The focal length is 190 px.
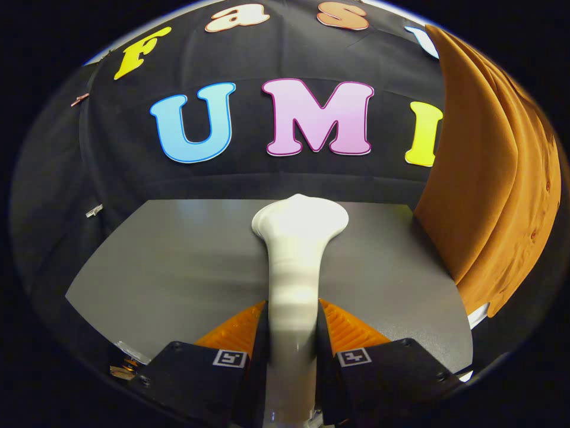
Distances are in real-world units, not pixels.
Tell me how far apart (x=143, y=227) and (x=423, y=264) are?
452 millimetres

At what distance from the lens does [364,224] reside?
9.83 inches

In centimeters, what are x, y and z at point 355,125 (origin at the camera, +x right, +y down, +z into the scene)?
(21.7, -32.1, 52.0)

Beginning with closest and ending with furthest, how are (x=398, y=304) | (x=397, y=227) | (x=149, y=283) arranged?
(x=398, y=304), (x=149, y=283), (x=397, y=227)

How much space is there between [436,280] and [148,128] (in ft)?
3.028

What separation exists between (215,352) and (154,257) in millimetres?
241

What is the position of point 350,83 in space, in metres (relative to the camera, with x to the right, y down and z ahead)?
(0.189, -0.457, 0.435)

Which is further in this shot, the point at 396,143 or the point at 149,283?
the point at 396,143

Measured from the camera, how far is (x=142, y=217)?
33.2cm

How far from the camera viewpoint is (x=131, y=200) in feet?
2.392

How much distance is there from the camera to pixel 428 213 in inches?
8.06

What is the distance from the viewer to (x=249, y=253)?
235mm

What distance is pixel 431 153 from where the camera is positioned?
0.528 metres

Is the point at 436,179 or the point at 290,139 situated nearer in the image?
the point at 436,179

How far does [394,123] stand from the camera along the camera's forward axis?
496 mm

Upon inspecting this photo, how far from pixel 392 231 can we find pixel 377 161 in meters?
0.448

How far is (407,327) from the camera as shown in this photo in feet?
0.389
